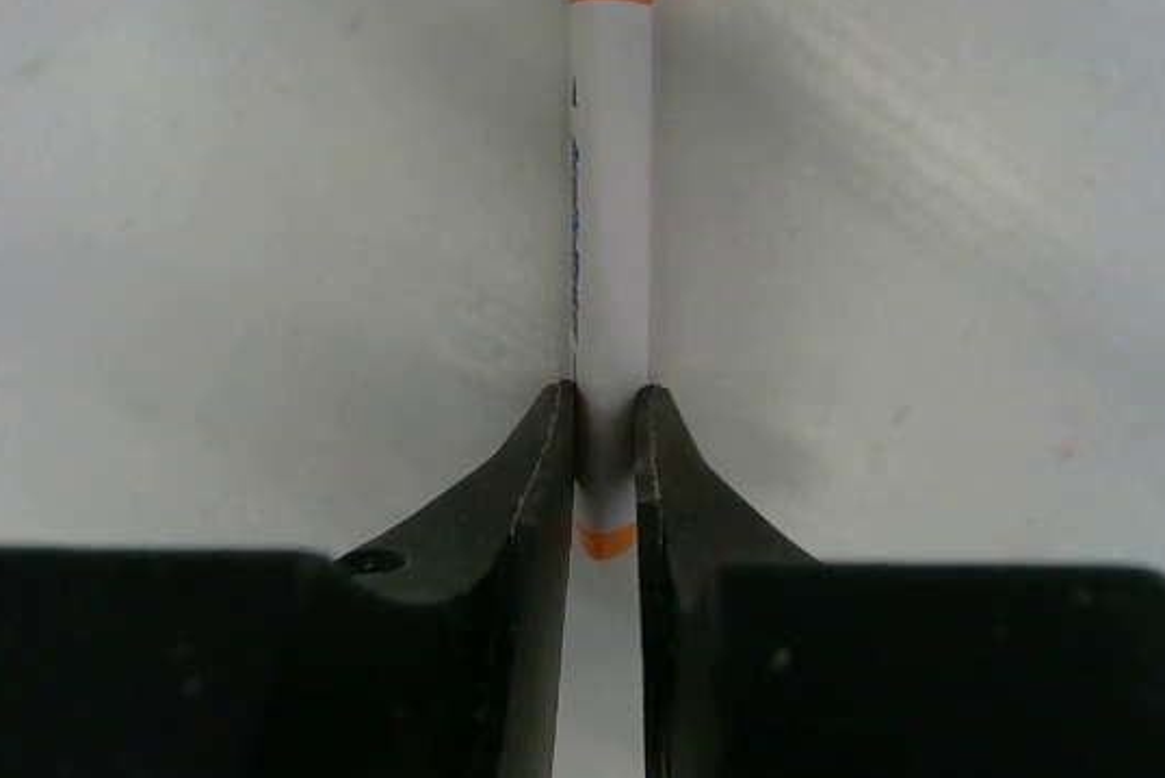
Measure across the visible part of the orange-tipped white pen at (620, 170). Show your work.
Physical span ≈ 1.3 cm
Edges: (570, 170), (650, 170)
Span in the image = 650 - 570 = 80 px
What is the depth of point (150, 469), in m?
0.161
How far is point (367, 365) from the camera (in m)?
0.153
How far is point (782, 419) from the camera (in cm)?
15.2
